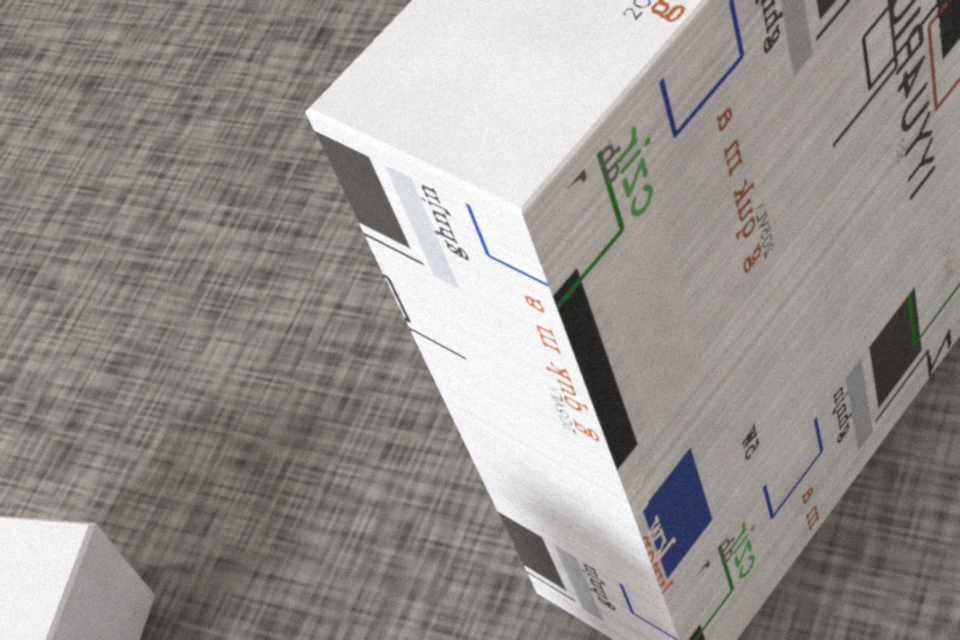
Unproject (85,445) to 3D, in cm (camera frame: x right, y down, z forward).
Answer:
(-13.2, 4.2, 62.4)

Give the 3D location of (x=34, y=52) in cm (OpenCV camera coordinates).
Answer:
(-18.0, -10.8, 75.2)

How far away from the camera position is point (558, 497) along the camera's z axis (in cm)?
46.6

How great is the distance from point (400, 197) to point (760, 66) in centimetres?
8.3

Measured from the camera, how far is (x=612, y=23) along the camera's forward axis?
0.374 meters

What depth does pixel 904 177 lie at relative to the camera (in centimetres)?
48.2

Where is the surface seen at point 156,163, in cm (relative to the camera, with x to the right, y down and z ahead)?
(-12.1, -5.9, 69.6)

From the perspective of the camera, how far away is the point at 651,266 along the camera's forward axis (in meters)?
0.398

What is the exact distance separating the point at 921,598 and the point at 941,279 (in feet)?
0.298

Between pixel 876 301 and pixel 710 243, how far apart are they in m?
0.104

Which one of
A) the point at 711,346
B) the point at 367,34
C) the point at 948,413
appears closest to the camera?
the point at 711,346

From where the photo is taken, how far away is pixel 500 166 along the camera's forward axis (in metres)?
0.359

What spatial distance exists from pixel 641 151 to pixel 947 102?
0.142 meters

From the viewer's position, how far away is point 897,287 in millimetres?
509

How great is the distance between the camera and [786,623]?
0.522 metres

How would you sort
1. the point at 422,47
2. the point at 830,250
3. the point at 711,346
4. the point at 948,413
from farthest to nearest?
the point at 948,413 → the point at 830,250 → the point at 711,346 → the point at 422,47

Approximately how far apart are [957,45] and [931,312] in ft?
0.302

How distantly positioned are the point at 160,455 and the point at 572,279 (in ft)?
0.900

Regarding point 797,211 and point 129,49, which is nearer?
point 797,211

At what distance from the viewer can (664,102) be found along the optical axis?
37.5cm

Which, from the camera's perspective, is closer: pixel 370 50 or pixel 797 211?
pixel 370 50

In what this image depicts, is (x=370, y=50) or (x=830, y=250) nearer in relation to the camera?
(x=370, y=50)

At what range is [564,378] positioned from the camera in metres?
0.401
